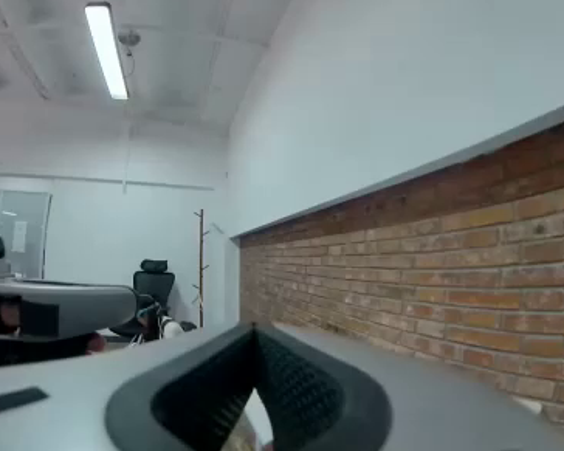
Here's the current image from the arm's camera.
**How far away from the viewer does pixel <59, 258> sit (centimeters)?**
Pixel <59, 258> sits about 220.8 cm away.

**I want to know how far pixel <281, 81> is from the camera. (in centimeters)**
Around 159.1 cm.

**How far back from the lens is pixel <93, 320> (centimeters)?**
Pixel <93, 320> sits about 10.7 cm away.

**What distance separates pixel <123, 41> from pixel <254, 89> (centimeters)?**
My estimate is 136.7 cm.

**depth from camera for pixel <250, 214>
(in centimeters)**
Roughly 217.7 cm.

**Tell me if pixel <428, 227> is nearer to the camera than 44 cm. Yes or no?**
No

